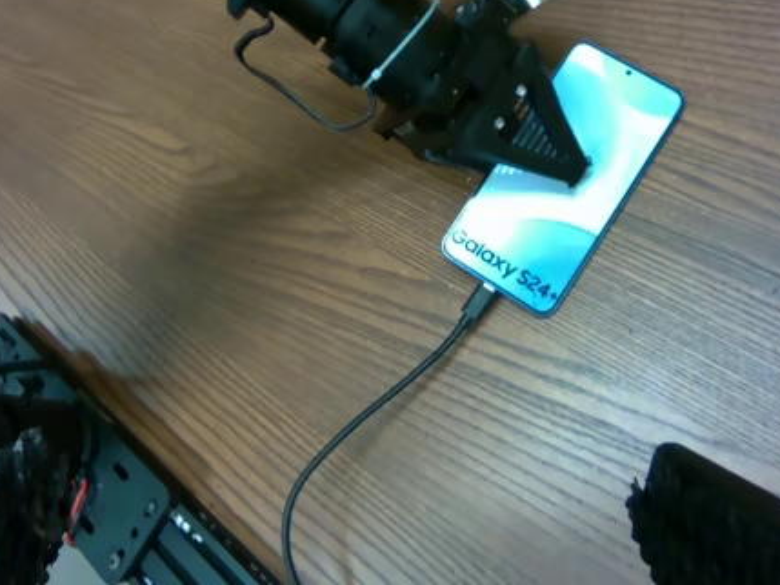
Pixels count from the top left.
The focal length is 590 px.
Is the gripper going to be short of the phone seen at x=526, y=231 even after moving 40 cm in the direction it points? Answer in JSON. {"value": false}
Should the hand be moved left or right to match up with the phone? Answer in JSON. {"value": "right"}
